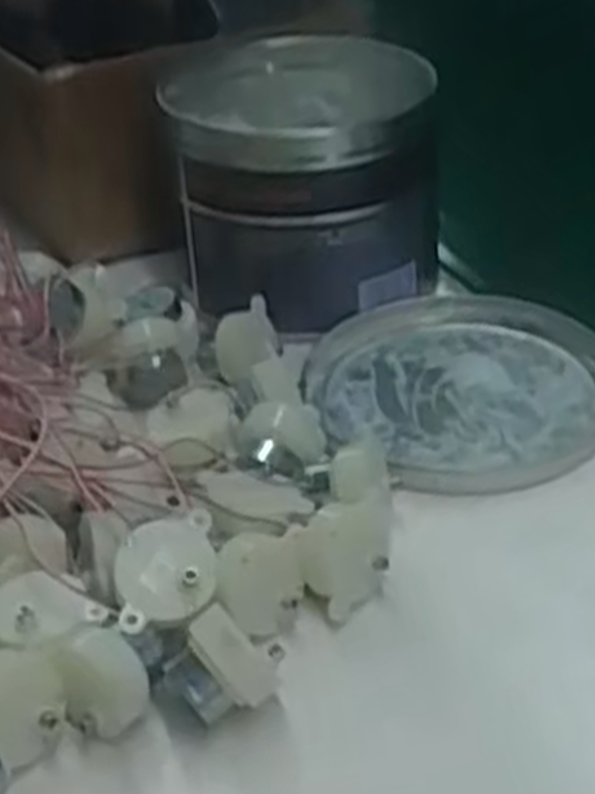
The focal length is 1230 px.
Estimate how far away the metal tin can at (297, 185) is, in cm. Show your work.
Edges: (299, 34), (299, 336)
Physical size ≈ 14.8 cm
Size in the image = 336 − 34 = 302 px
Depth = focal length × physical size ÷ size in the image = 1230 × 14.8 ÷ 302 = 60.3 cm
